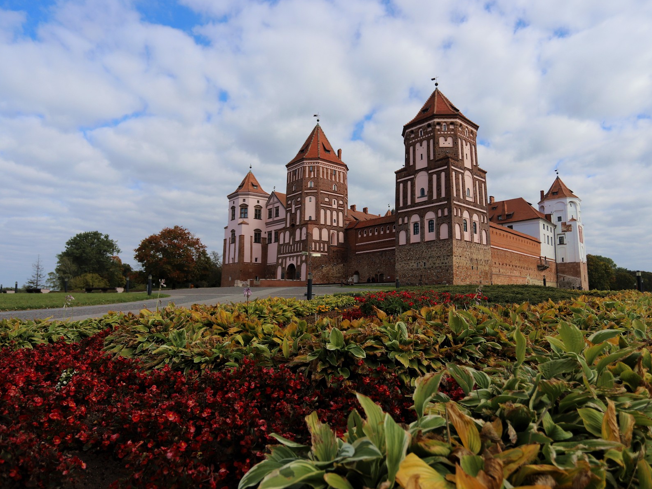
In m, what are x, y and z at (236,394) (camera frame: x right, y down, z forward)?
(-0.59, 1.01, 2.61)

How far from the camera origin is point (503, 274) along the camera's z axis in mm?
36230

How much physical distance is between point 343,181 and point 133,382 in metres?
41.1

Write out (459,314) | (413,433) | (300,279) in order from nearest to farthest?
1. (413,433)
2. (459,314)
3. (300,279)

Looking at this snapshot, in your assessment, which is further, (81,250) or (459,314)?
(81,250)

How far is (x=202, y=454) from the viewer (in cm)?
207

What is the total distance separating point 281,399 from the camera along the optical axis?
2.63 m

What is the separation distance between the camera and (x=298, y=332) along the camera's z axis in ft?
12.1

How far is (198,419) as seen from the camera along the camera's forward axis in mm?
2431

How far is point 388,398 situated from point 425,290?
11.5 meters

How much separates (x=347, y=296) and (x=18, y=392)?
30.1 feet

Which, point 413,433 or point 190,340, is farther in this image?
point 190,340

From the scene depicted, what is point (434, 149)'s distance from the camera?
3076cm

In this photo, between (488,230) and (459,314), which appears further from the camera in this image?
(488,230)

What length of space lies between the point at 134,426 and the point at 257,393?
757mm

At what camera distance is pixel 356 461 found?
4.06 ft

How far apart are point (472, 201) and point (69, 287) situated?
33359 millimetres

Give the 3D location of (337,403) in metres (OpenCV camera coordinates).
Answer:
(0.08, 1.02, 2.48)

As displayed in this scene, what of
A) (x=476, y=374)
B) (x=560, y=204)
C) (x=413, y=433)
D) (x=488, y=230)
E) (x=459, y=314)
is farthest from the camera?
(x=560, y=204)

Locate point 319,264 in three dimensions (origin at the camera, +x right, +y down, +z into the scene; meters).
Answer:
(-0.60, 2.07, 40.53)

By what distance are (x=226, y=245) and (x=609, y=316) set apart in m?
48.0

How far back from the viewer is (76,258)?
52.4m

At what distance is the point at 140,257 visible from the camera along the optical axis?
46.9 meters
